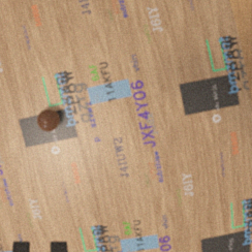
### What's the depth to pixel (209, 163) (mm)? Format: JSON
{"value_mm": 396}

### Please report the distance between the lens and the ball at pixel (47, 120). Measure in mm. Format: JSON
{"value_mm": 366}

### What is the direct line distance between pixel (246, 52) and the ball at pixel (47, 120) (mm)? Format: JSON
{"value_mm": 247}

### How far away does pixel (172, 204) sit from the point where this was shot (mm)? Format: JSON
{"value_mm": 406}

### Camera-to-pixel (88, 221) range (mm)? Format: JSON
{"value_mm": 414}

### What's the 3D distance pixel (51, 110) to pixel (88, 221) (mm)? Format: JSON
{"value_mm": 152}

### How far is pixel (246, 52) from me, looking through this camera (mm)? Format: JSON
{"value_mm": 373}

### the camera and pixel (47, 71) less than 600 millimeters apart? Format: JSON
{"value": true}

